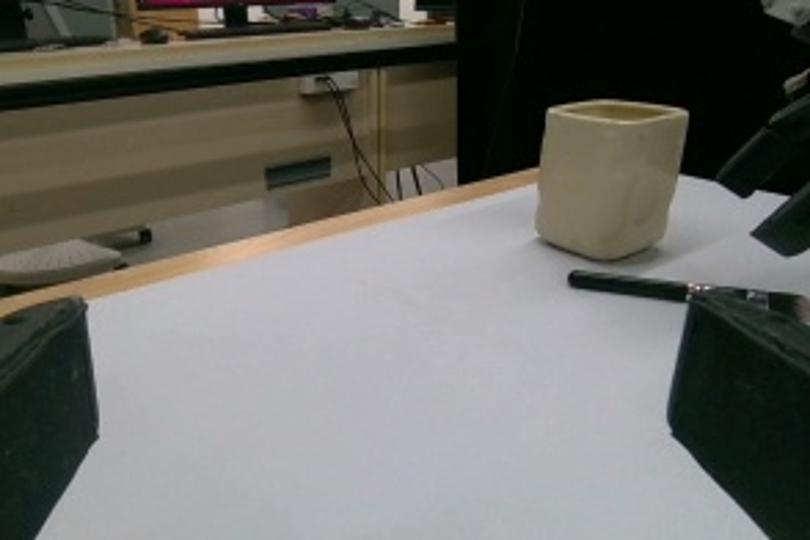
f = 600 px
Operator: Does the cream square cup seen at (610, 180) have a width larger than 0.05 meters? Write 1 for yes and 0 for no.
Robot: 1
